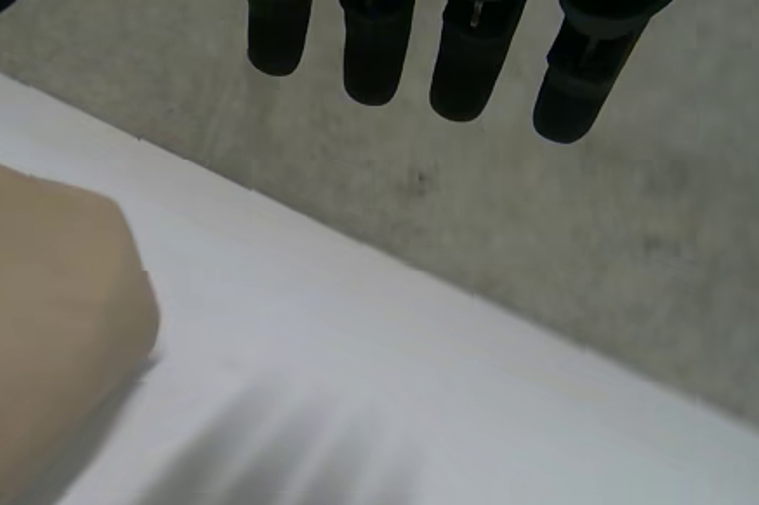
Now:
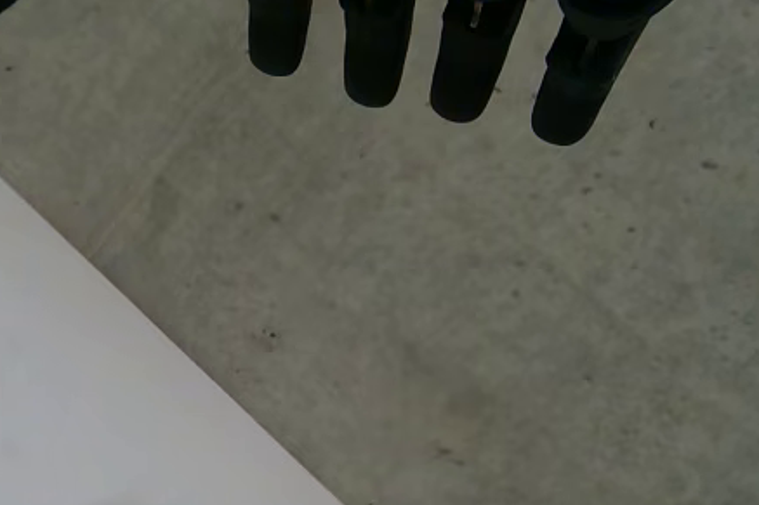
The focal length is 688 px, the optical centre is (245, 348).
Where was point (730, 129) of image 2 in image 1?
out of view
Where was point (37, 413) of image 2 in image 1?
[236, 321]
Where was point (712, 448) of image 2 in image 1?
out of view
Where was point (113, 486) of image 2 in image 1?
[340, 371]
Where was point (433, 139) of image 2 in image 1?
out of view
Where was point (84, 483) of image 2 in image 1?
[312, 375]
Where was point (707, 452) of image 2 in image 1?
out of view
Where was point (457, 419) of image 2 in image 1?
[661, 201]
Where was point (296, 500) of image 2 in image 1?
[506, 340]
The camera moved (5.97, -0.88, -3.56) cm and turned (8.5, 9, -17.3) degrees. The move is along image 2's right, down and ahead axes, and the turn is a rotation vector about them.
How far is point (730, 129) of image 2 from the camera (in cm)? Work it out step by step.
Same point in image 1: out of view, so can't triangulate
Depth: about 56.8 cm
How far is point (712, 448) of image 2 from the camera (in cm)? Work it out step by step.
Same point in image 1: out of view, so can't triangulate
Depth: about 59.2 cm
